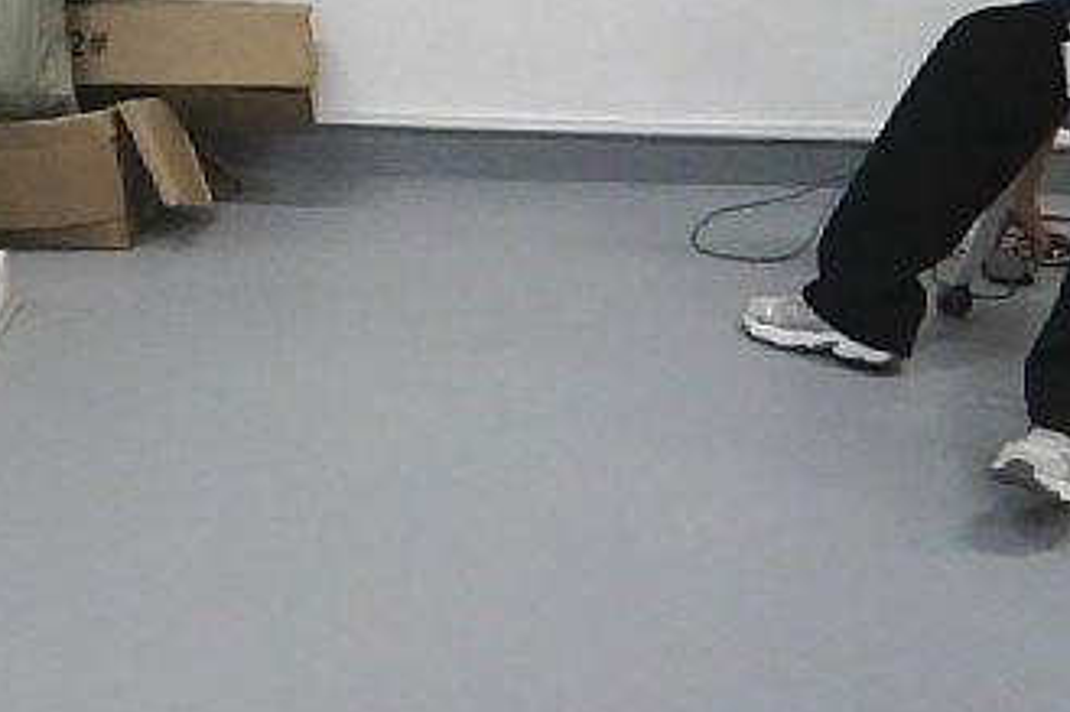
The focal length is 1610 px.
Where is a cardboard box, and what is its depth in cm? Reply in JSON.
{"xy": [229, 66], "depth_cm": 317.2}
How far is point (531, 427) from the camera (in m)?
2.434
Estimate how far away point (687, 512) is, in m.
2.205
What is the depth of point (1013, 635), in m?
1.946
